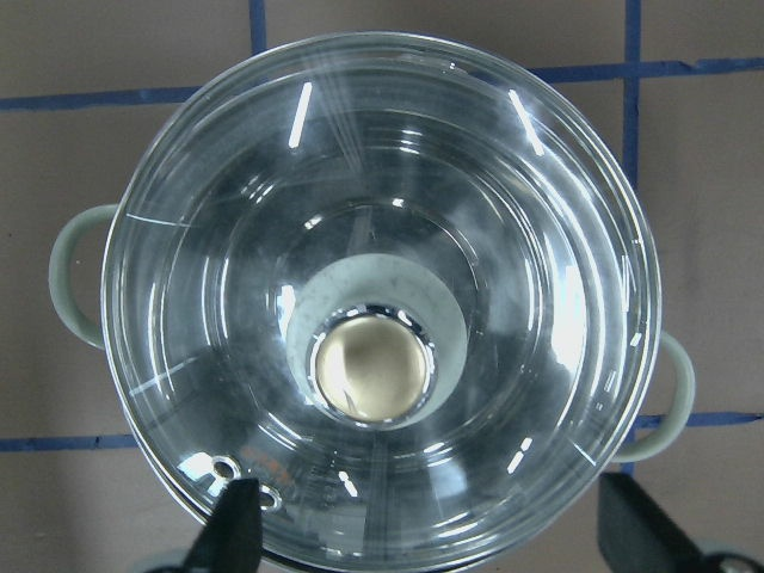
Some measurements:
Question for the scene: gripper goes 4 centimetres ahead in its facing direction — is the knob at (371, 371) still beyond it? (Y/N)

N

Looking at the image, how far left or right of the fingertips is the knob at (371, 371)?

The sideways correction needed to align the end effector with the knob at (371, 371) is 0.6 inches to the left.

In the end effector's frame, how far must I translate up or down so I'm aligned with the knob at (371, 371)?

In the tool frame, the vertical correction needed to align with the knob at (371, 371) is 1.1 inches up.

